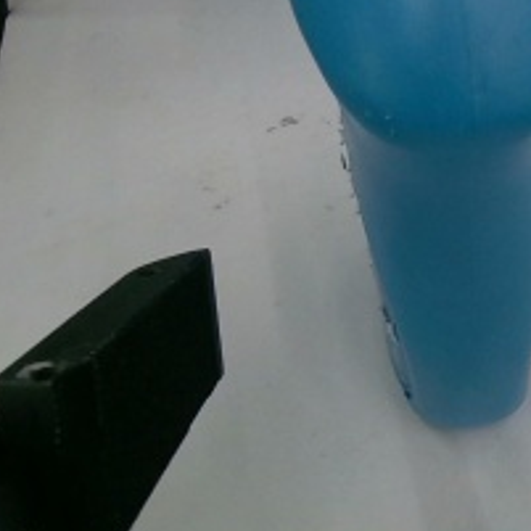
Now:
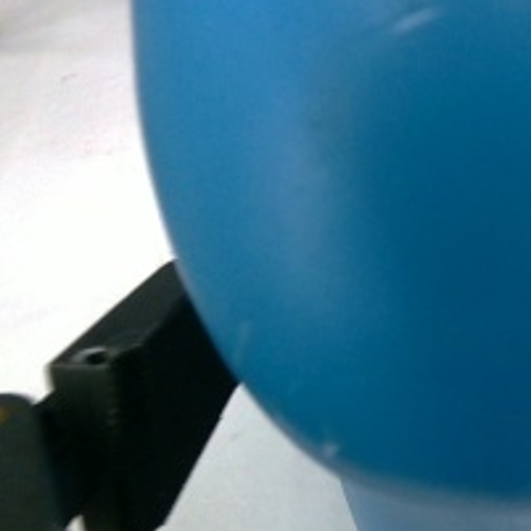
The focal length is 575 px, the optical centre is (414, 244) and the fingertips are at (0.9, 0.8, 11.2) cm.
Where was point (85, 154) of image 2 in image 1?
[124, 99]
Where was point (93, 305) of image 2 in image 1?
[149, 216]
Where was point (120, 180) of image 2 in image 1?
[154, 119]
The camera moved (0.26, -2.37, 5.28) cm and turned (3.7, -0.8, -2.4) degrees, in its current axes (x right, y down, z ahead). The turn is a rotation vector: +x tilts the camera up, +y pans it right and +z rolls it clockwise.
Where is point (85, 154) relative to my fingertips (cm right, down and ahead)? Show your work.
Match in image 1: (124, 99)
Lens distortion: small
With the camera's turn undone = (124, 99) rotated by (-3.7, 0.8, 2.4) degrees = (144, 127)
Parallax in x = 144 - 85 = 59 px
Pixels from centre = 144 - 414 = -270 px
Depth = (focal length · move right - pixels from centre · move ahead) / parallax = (575 · 0.26 - (-270) · 5.28) / 59 = (149.5 - (-1425.6)) / 59 = 1575.1 / 59 = 26.7 cm
Right of the camera ≈ -15.4 cm
Down from the camera ≈ -4.2 cm
From the fingertips = (right, down, depth) - fingertips = (-15.4, -4.2, 26.7) - (0.9, 0.8, 11.2) = (-16.3, -5.0, 15.5) cm
Between the fingers? no
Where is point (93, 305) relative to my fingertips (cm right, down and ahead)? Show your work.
Match in image 1: (149, 216)
Lens distortion: small
With the camera's turn undone = (149, 216) rotated by (-3.7, 0.8, 2.4) degrees = (160, 242)
Parallax in x = 160 - 93 = 67 px
Pixels from centre = 160 - 414 = -254 px
Depth = (focal length · move right - pixels from centre · move ahead) / parallax = (575 · 0.26 - (-254) · 5.28) / 67 = (149.5 - (-1341.12)) / 67 = 1490.62 / 67 = 22.2 cm
Right of the camera = (x - centre x) · depth / focal length = (93 - 414) · 22.2 / 575 = -12.4 cm
Down from the camera = (y - centre y) · depth / focal length = (305 - 244) · 22.2 / 575 = 2.4 cm
From the fingertips = (right, down, depth) - fingertips = (-12.4, 2.4, 22.2) - (0.9, 0.8, 11.2) = (-13.3, 1.6, 11.0) cm
Between the fingers? no
